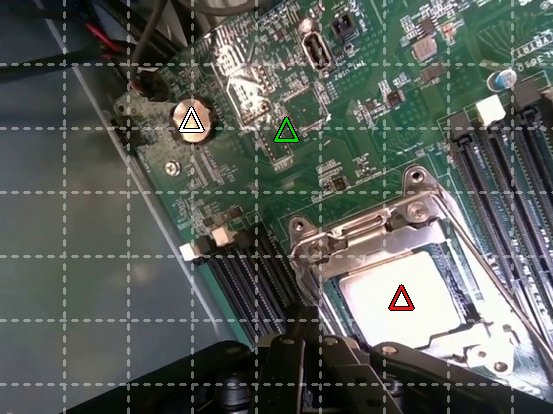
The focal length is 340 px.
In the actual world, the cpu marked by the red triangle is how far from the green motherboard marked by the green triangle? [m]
0.090
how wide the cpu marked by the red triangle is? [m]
0.042
